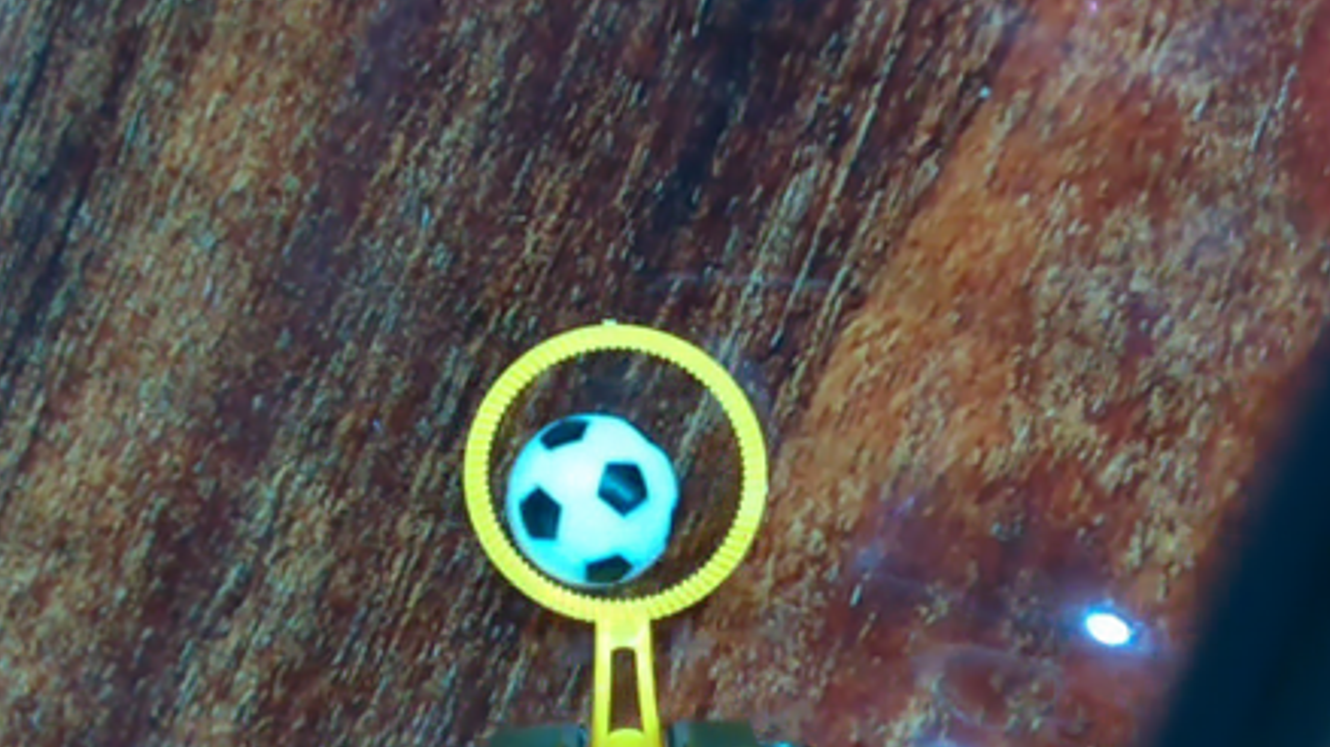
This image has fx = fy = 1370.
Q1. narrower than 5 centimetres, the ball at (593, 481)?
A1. yes

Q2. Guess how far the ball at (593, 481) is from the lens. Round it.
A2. 27 centimetres from the camera.

